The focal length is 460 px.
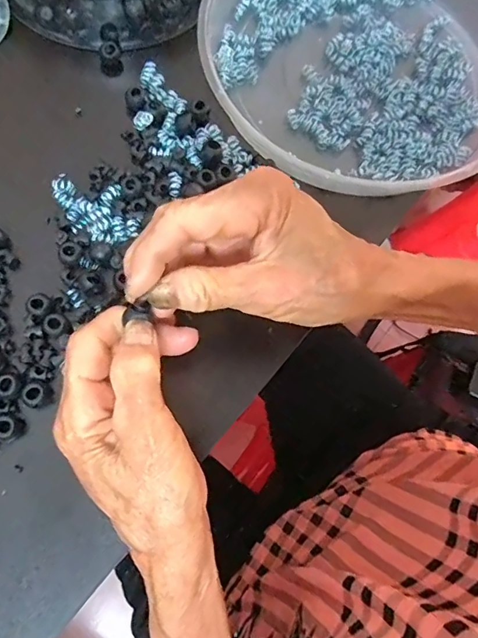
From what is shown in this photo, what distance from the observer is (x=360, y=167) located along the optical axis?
12.89 inches

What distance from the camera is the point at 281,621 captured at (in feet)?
1.086

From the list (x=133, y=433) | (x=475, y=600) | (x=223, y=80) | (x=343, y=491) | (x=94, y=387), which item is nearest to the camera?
(x=133, y=433)

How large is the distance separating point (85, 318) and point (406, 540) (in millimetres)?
251

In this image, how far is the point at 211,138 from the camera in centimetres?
31.9

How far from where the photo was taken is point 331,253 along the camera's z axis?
21.4 centimetres

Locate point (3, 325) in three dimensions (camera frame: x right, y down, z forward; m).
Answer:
(-0.141, 0.004, 0.263)

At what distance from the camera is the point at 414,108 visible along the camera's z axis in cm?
34.4

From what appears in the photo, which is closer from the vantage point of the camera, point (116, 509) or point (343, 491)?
point (116, 509)

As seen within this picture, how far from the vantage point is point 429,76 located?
13.91 inches

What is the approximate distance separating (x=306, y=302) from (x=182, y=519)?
0.112m

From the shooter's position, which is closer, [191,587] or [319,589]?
[191,587]

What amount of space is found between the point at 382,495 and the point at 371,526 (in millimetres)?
28

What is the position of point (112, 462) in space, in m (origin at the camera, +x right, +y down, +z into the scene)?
(-0.057, 0.063, 0.202)

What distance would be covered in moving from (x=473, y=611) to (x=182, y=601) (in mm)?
142

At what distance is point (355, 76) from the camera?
0.346 meters

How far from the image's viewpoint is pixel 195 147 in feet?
1.033

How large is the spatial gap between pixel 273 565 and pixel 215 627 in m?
0.145

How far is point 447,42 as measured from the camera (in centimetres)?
36.4

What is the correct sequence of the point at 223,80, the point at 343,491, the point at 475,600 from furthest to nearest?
the point at 343,491
the point at 223,80
the point at 475,600

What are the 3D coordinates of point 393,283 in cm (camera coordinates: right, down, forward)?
(7.2, -1.7, 23.0)

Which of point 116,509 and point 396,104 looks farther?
point 396,104

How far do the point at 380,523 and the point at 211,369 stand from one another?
0.163 meters
